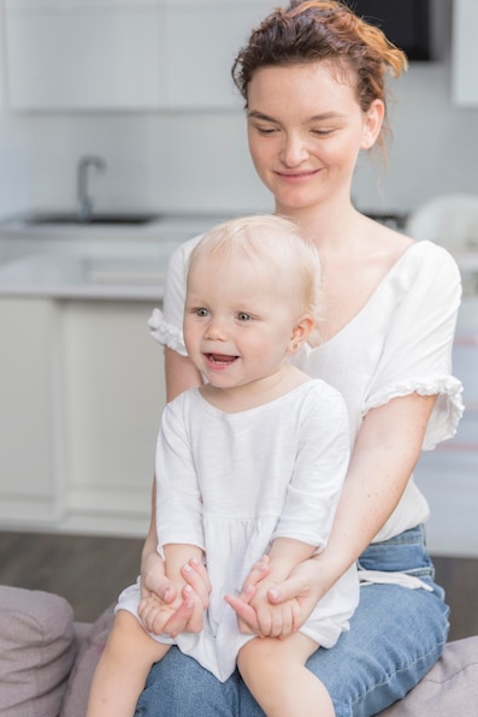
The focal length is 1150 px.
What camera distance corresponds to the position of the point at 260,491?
145 centimetres

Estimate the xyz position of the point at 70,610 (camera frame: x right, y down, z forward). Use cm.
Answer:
(-26, 39, 180)

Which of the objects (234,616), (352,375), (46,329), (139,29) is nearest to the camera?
(234,616)

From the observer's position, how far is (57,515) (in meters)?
3.70

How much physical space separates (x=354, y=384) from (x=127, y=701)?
55 centimetres

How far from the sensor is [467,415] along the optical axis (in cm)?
464

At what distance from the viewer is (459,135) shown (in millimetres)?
5220

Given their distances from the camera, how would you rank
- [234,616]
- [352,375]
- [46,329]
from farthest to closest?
[46,329] > [352,375] > [234,616]

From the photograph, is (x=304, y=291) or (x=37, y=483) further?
(x=37, y=483)

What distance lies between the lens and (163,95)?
199 inches

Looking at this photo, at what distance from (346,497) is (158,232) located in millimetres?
3513

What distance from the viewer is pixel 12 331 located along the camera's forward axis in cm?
359

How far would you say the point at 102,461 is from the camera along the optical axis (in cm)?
368

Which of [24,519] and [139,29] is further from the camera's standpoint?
[139,29]

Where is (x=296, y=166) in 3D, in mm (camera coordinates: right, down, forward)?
(82, -273, 1632)

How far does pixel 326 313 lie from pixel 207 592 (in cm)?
50

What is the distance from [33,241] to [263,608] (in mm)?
3884

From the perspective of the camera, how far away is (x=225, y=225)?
1451 mm

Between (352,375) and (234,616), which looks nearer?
(234,616)

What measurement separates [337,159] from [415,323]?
260 mm

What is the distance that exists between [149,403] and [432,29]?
2300mm

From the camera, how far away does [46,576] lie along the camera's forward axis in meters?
3.39

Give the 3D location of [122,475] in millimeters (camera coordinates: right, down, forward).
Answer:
(-374, 376, 3680)
